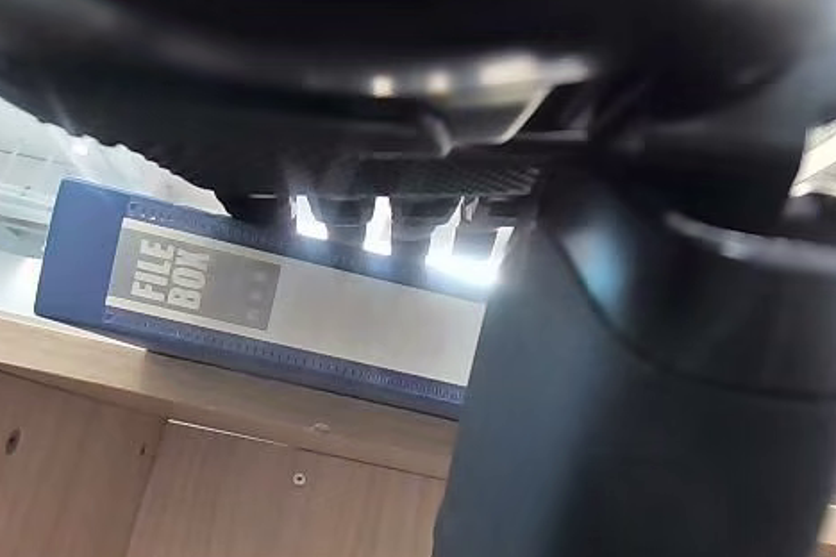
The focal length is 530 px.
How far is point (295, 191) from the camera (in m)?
0.085
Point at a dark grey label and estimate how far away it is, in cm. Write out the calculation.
Pixel: (170, 274)
Edge pixels: (115, 261), (273, 297)
Apparent size = √((273 − 115)² + (297 − 261)²) = 162 px
Actual size ≈ 4.5 cm
Distance from the camera = focal length × actual size ÷ apparent size = 530 × 4.5 ÷ 162 = 14.7 cm
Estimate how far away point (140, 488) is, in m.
0.443
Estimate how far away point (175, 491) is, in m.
0.471
